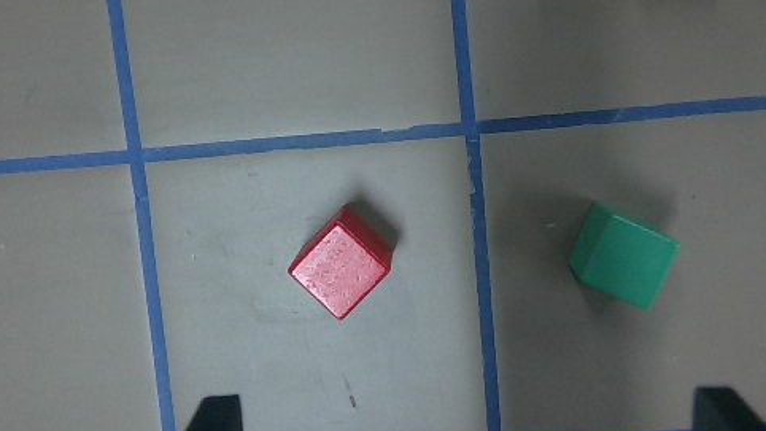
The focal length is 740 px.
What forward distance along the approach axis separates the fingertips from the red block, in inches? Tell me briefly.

12.5 in along the approach axis.

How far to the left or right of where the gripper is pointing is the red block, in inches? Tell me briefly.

Looks like 2.1 in left.

